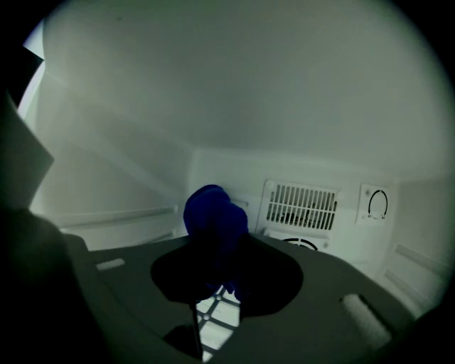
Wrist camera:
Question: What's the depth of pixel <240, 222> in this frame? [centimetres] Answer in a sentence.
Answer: The estimated depth of pixel <240, 222> from the camera is 10.2 centimetres.

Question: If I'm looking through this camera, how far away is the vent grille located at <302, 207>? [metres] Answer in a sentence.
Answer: The distance between the lens and the vent grille located at <302, 207> is 0.113 metres.

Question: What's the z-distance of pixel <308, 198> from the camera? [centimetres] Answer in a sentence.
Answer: From the lens, pixel <308, 198> is about 11.2 centimetres away.

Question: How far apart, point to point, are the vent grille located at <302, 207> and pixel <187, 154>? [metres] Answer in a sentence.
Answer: Going straight from the vent grille located at <302, 207> to pixel <187, 154> covers 0.175 metres.

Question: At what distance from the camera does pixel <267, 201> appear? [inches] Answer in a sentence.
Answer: The camera is separated from pixel <267, 201> by 5.1 inches.

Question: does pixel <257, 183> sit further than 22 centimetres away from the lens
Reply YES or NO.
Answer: NO.

